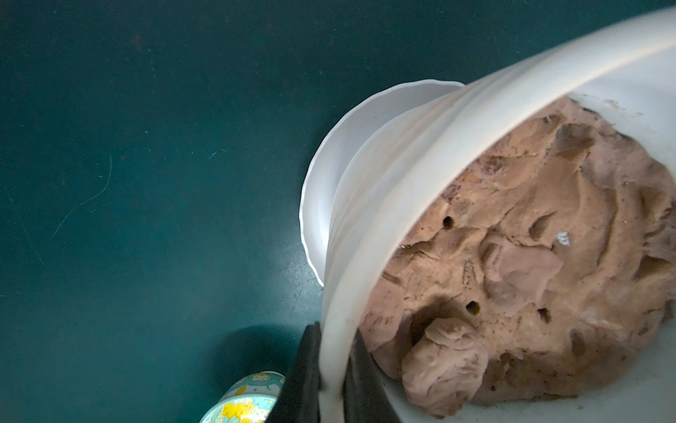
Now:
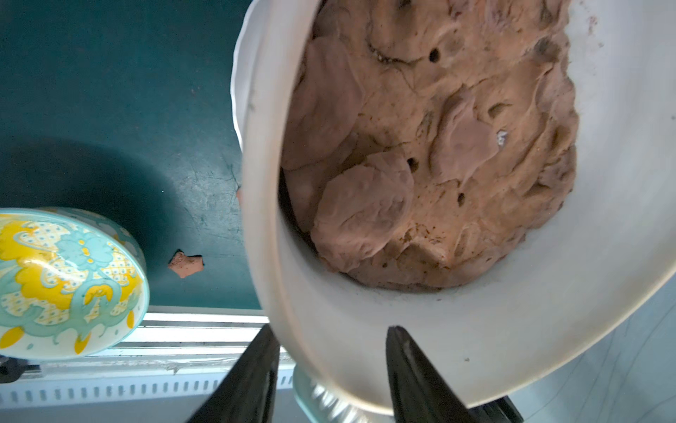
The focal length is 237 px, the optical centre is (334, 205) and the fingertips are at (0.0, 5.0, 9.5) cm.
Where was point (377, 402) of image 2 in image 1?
out of view
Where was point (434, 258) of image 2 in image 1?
[549, 367]
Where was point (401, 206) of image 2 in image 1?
[476, 360]
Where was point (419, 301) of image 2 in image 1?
[555, 414]
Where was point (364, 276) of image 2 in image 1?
[478, 400]
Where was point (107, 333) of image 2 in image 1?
out of view
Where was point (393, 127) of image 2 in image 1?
[438, 292]
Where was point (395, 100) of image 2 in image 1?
[430, 273]
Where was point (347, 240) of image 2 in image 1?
[439, 397]
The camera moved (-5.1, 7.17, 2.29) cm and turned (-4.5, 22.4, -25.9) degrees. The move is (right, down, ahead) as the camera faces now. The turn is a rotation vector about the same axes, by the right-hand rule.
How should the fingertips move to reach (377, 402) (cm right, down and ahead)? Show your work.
Same point in image 1: out of view, so can't triangulate
Estimated depth ≈ 9.6 cm
Right of the camera ≈ 1.7 cm
Down from the camera ≈ 7.5 cm
Offset = (right, down, depth) - fingertips = (1.7, 7.5, 9.6) - (0.0, 5.0, 9.5) = (1.7, 2.5, 0.1) cm
Would the fingertips close on that exact spot? no
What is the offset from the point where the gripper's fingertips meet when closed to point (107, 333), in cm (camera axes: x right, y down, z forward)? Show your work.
Same point in image 1: out of view, so can't triangulate
Estimated depth ≈ 21.1 cm
Right of the camera ≈ -20.3 cm
Down from the camera ≈ 10.7 cm
Offset = (right, down, depth) - fingertips = (-20.3, 10.7, 21.1) - (0.0, 5.0, 9.5) = (-20.3, 5.7, 11.6) cm
Would the fingertips close on that exact spot? no
